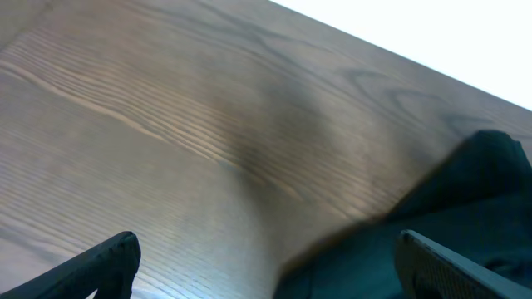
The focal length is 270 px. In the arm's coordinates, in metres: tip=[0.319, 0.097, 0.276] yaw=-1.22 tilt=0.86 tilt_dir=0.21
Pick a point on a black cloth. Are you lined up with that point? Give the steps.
Black cloth: at (488, 237)
Spot straight below the gripper: (231, 257)
Error right in the image ≈ 0.333 m
Error up in the image ≈ 0.027 m
Image right, in the arm's axes = (cos(yaw), sin(yaw)) = (cos(-1.22), sin(-1.22)) = (0.344, -0.939)
Image up, in the arm's axes = (-sin(yaw), cos(yaw)) = (0.939, 0.344)
Move = error right × image right + error up × image up = 0.333 × (0.344, -0.939) + 0.027 × (0.939, 0.344) = (0.140, -0.303) m
New position = tip + move = (0.319, 0.097) + (0.140, -0.303) = (0.459, -0.206) m
Distance to move = √(0.140² + (-0.303)²) = 0.334 m
Lined up (within 0.02 m)? 0.334 ≥ 0.02, so no
